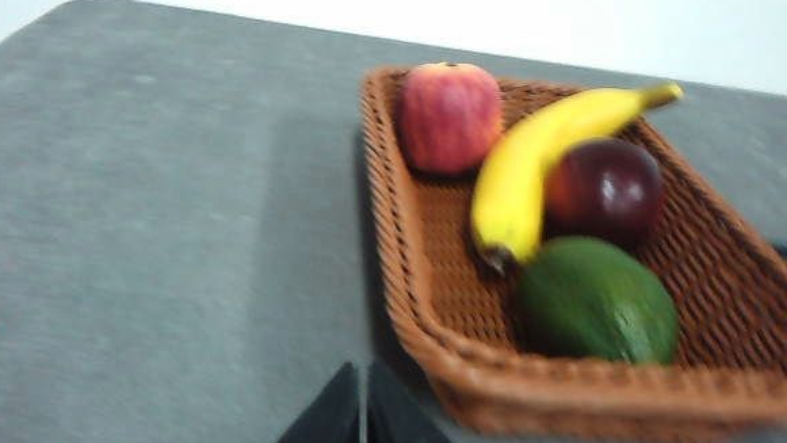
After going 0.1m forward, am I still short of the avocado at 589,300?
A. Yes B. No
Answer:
A
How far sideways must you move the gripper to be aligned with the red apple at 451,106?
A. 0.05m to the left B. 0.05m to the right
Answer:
B
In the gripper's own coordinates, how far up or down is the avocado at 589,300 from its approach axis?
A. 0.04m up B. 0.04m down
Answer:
B
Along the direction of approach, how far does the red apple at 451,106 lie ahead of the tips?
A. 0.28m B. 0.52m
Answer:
A
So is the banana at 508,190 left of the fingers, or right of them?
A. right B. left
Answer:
A
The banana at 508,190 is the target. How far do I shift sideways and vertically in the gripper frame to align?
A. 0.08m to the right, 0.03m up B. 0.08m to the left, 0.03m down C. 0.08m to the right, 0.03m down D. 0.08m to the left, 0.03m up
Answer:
C
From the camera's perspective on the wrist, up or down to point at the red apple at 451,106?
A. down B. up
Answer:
B
